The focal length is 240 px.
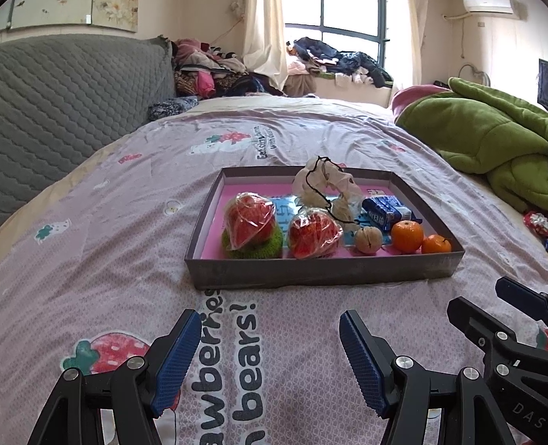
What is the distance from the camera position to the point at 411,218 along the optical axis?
0.935 feet

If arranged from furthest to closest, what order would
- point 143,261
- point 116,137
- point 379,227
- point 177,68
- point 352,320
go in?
1. point 177,68
2. point 116,137
3. point 379,227
4. point 143,261
5. point 352,320

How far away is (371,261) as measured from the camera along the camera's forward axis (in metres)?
0.209

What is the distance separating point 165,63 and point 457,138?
66.13 inches

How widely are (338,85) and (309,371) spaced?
2958 millimetres

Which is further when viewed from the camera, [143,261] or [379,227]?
[379,227]

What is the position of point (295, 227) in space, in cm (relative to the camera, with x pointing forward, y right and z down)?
(21.9, 1.9, 0.5)

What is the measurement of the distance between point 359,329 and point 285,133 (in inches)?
24.43

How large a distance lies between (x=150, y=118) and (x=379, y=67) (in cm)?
271.0

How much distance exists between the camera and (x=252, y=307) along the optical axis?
0.657 ft

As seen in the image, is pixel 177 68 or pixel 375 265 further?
pixel 177 68

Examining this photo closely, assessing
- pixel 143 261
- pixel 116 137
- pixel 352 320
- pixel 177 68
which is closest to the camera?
pixel 352 320

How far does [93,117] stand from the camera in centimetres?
68.5

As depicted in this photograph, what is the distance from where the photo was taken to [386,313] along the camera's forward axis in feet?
0.611

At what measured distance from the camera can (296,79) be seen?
233.1cm

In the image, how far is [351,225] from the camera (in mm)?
261

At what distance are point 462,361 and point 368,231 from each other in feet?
0.537

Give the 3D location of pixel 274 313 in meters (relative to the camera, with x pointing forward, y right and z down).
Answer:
(0.193, 0.000, 0.076)

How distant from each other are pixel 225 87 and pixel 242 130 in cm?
131.8

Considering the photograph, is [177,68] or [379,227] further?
[177,68]

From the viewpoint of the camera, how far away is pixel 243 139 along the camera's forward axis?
1.966ft

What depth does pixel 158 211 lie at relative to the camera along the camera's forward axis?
1.035 ft

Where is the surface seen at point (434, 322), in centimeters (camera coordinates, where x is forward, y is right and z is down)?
(17.5, 14.9, 8.7)
